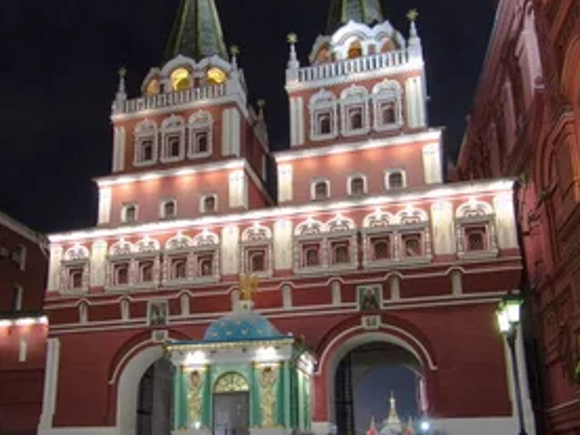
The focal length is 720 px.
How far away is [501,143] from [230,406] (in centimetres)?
1566

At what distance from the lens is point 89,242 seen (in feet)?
104

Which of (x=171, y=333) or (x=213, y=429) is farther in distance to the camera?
(x=171, y=333)

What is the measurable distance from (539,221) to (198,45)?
19880mm

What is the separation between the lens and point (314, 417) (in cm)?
2703

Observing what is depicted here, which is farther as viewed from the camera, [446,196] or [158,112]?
[158,112]

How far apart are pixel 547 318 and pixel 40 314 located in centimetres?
2191

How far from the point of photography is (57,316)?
31.1 m

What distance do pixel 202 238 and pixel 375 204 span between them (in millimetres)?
7319

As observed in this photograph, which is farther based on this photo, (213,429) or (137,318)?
(137,318)

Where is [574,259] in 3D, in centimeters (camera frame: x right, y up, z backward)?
(757, -113, -1984)

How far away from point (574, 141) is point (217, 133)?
1834 centimetres

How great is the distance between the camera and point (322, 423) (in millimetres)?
27033

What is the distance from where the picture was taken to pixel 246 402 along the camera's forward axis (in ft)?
82.2

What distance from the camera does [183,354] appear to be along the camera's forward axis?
25898 mm

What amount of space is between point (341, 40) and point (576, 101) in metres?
17.4

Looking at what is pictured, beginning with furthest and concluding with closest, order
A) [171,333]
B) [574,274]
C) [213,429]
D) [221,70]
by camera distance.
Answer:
[221,70]
[171,333]
[213,429]
[574,274]

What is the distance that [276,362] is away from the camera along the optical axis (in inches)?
972

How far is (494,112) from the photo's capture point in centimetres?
3132

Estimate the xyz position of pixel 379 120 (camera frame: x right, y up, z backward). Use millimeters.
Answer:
(3864, 4232, -32085)

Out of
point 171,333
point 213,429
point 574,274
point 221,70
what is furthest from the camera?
point 221,70

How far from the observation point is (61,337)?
30718 millimetres

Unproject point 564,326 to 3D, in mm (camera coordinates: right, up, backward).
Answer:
(8225, -3297, -22336)
